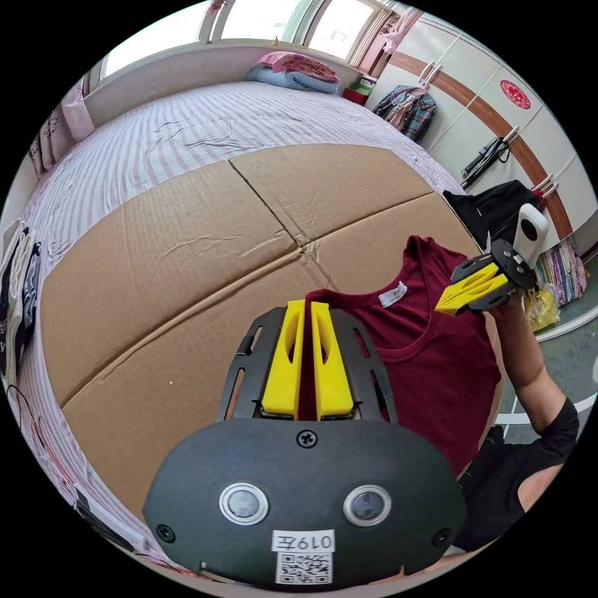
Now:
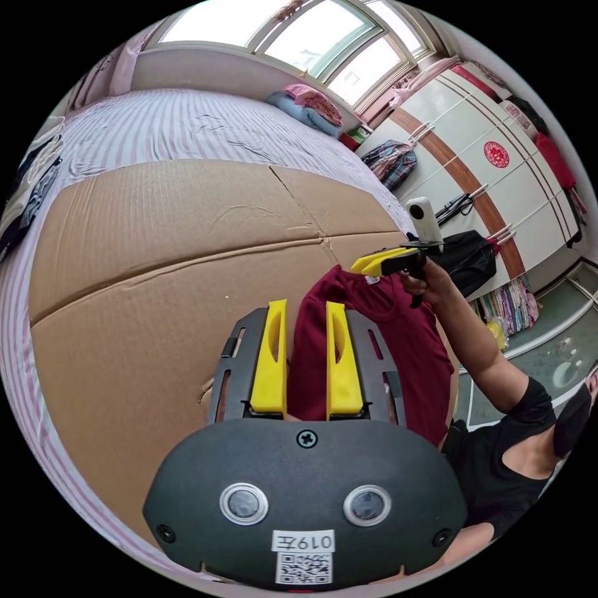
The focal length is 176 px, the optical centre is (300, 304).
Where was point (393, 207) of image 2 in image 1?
[422, 160]
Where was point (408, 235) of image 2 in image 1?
[446, 194]
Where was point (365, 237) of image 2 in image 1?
[381, 218]
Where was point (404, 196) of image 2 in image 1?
[432, 145]
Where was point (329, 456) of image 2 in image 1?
on the gripper
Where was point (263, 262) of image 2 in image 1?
[207, 325]
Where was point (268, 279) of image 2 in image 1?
[215, 348]
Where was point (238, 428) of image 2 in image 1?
on the gripper
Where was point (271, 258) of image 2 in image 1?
[218, 316]
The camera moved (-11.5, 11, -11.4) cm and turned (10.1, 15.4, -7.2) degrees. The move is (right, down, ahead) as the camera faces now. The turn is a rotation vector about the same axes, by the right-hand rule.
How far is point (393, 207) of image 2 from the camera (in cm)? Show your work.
Match in image 1: (422, 160)
Lens distortion: too large to triangulate
Depth by eye ≈ 118.9 cm
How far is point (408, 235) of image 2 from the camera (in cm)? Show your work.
Match in image 1: (446, 194)
Lens distortion: too large to triangulate
Depth by eye ≈ 97.7 cm
